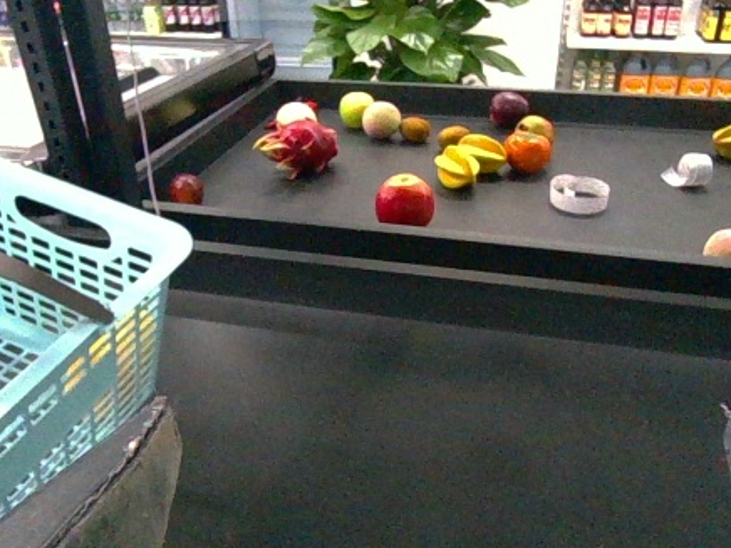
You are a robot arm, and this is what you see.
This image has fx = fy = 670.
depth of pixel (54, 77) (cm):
84.2
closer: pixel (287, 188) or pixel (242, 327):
pixel (242, 327)
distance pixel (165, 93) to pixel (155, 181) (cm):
21.9
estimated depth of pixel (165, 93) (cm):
123.4
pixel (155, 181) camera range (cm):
111.3
